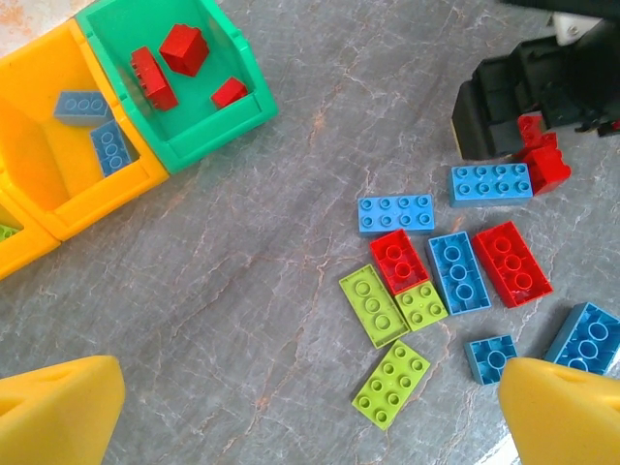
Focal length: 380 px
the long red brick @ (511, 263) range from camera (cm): 31
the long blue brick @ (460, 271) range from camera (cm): 31
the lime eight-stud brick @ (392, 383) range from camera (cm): 30
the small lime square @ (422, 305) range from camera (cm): 30
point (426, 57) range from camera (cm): 40
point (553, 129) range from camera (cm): 24
